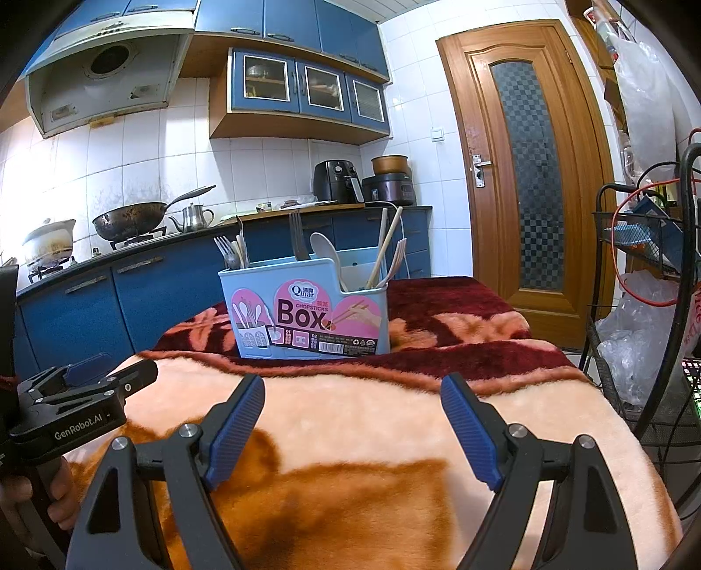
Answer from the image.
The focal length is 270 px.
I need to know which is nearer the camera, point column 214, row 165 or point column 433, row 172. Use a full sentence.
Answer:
Point column 214, row 165 and point column 433, row 172 differ in depth, and the closer of them is point column 214, row 165.
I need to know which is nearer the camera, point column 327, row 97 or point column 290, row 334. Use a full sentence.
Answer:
Point column 327, row 97 and point column 290, row 334 differ in depth, and the closer of them is point column 290, row 334.
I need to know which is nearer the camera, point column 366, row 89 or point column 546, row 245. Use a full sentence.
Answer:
Point column 366, row 89 and point column 546, row 245 differ in depth, and the closer of them is point column 546, row 245.
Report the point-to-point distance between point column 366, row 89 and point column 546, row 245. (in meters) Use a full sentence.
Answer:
The actual distance between point column 366, row 89 and point column 546, row 245 is close to 1.416 m.
